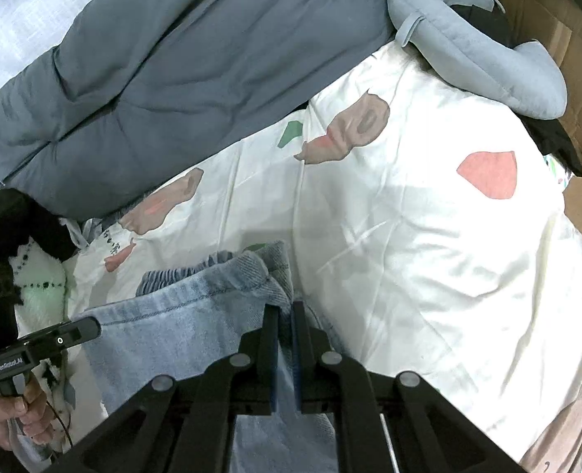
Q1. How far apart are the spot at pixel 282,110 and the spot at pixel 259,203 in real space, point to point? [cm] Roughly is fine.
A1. Straight line: 16 centimetres.

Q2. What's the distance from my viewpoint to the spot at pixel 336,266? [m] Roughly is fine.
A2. The spot at pixel 336,266 sits about 0.23 metres away.

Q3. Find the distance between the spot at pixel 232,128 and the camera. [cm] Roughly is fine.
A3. It's roughly 36 centimetres from the lens.

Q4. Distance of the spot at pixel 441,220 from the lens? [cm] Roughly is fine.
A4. Roughly 20 centimetres from the viewpoint.

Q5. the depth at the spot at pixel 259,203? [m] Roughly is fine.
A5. It's roughly 0.31 metres from the lens.

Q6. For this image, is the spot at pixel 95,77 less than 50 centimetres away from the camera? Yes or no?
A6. yes

